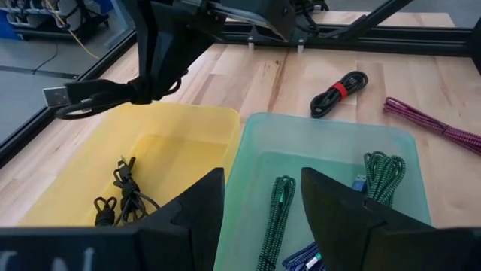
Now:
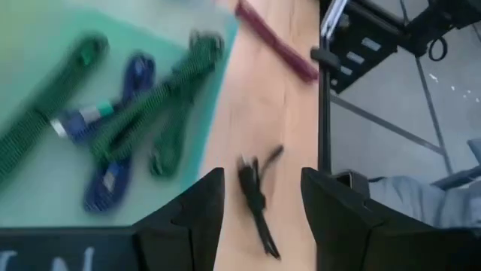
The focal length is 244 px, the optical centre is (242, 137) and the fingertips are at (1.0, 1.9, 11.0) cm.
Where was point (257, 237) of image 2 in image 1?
out of view
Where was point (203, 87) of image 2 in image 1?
[395, 193]
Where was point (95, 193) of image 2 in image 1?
out of view
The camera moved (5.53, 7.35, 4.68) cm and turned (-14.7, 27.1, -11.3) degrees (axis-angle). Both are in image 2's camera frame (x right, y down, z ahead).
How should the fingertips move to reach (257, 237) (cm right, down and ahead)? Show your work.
Match in image 1: out of view, so can't triangulate
Estimated depth ≈ 23.8 cm
Right of the camera = (x - centre x) * depth / focal length = (257 - 242) * 23.8 / 244 = 1.5 cm
Down from the camera = (y - centre y) * depth / focal length = (237 - 137) * 23.8 / 244 = 9.8 cm
Offset = (right, down, depth) - fingertips = (1.5, 9.8, 23.8) - (1.0, 1.9, 11.0) = (0.5, 7.9, 12.8) cm
Between the fingers? no
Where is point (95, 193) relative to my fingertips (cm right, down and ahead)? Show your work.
Match in image 1: out of view, so can't triangulate
Estimated depth ≈ 19.1 cm
Right of the camera ≈ -11.7 cm
Down from the camera ≈ 4.4 cm
Offset = (right, down, depth) - fingertips = (-11.7, 4.4, 19.1) - (1.0, 1.9, 11.0) = (-12.7, 2.5, 8.1) cm
Between the fingers? no
